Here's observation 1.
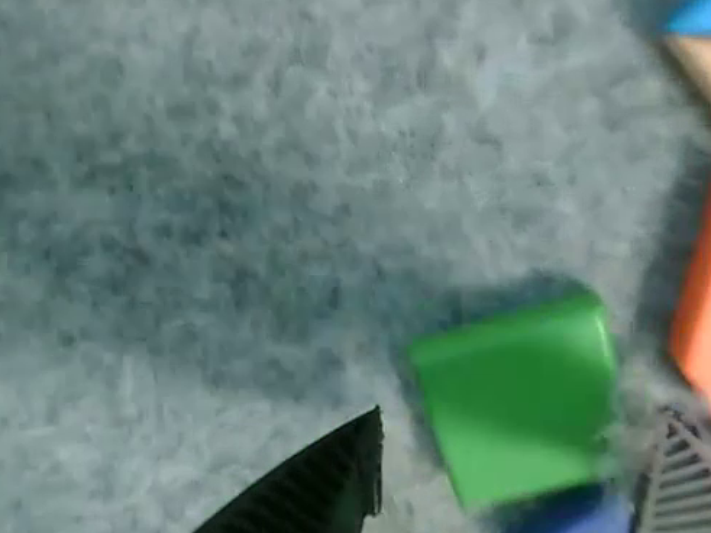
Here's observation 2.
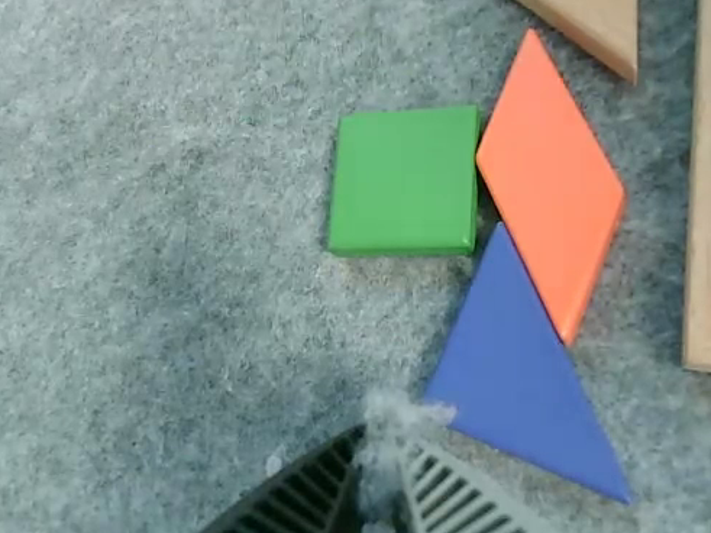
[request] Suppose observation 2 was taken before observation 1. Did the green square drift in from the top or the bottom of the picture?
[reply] The top.
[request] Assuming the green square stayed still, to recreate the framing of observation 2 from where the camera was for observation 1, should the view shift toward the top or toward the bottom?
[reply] Toward the bottom.
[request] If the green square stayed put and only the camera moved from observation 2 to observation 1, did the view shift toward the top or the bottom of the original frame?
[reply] The top.
